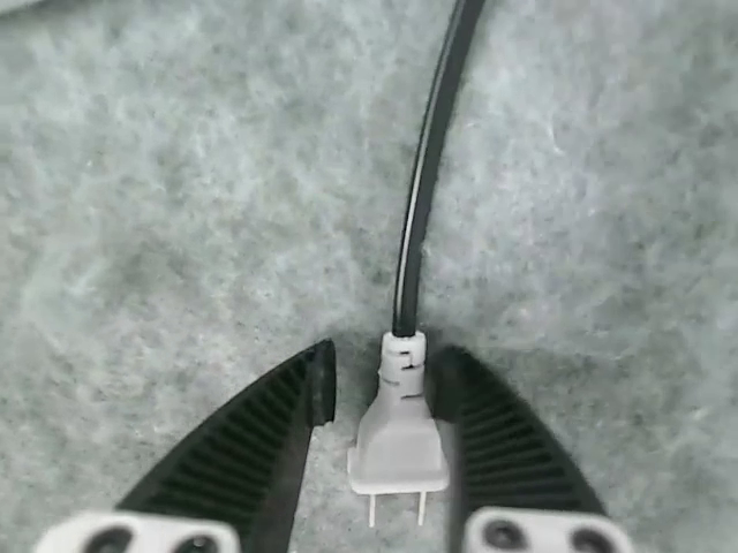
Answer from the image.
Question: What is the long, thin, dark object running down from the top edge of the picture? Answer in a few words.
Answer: A black cable

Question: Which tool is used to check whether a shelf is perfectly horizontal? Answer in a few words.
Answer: A spirit level

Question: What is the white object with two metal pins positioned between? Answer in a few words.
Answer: The two black gripper fingers

Question: Is the camera closer to the point at 560,125 than to the point at 352,522? Reply YES or NO.
Answer: YES

Question: Tell me how far it is between the point at 352,522 and the white two-prong plug seen at 397,445. Report lengths in meters. No need to be exact.
Answer: 0.04 meters

Question: Who's farther from the camera here, the point at 672,495 or the point at 491,176?
Answer: the point at 672,495

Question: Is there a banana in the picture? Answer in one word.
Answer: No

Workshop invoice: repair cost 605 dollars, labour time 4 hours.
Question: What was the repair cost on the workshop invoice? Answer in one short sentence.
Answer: The repair cost was 605 dollars.

